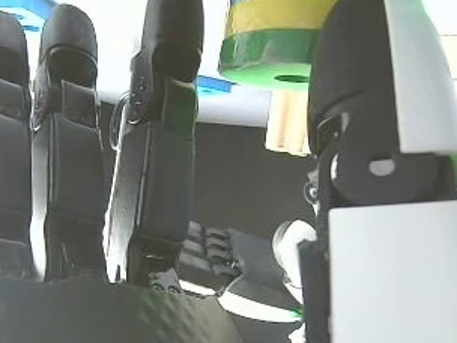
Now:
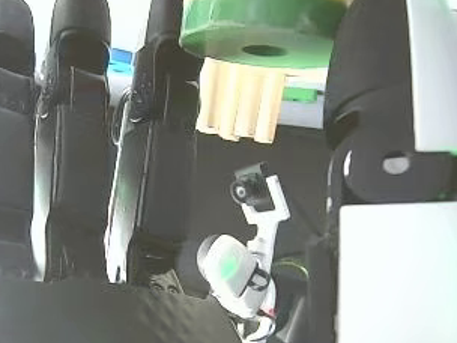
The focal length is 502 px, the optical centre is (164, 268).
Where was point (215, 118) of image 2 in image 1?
[285, 139]
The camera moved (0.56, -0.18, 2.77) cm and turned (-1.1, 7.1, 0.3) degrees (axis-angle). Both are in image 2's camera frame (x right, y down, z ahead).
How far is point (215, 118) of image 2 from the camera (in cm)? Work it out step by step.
Match in image 1: (285, 139)
Lens distortion: small
Without the rotation = (285, 139) rotated by (1.1, -7.1, -0.3) degrees = (221, 131)
Parallax in y = 131 − 118 = 13 px
Pixels from centre = 131 − 268 = -137 px
Depth = (focal length × move down − pixels from centre × move ahead) / parallax = (502 × (-0.18) − (-137) × 2.77) / 13 = (-90.36 − (-379.49)) / 13 = 289.13 / 13 = 22.2 cm
